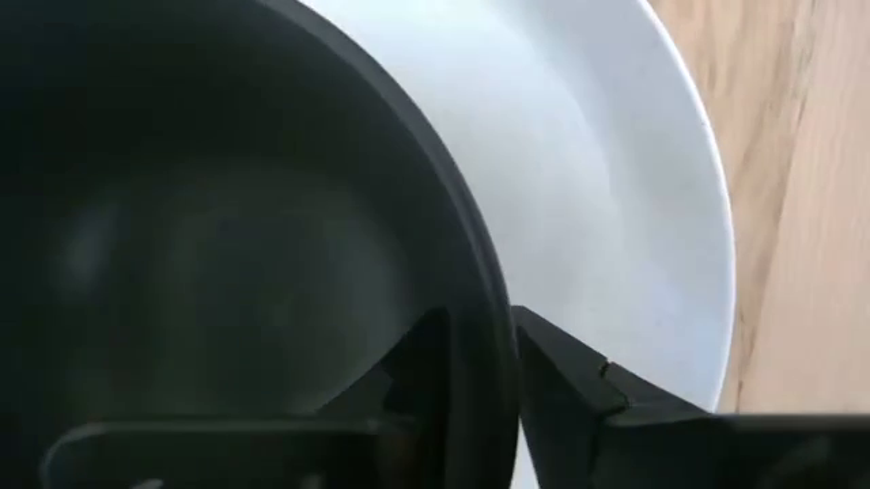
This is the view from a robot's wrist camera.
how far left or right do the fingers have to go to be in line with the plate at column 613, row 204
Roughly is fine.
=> Right 4 centimeters.
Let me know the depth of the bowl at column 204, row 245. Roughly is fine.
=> 14 centimeters.
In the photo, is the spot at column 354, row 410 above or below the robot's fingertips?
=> The spot at column 354, row 410 appears below the robot's fingertips in the photo.
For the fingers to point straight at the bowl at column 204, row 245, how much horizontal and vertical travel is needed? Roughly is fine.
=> Left 8 centimeters, then up 1 centimeter.
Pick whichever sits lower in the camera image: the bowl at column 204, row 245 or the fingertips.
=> In the camera image, the fingertips appear lower than the bowl at column 204, row 245.
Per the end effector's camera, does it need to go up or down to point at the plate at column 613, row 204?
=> Up.
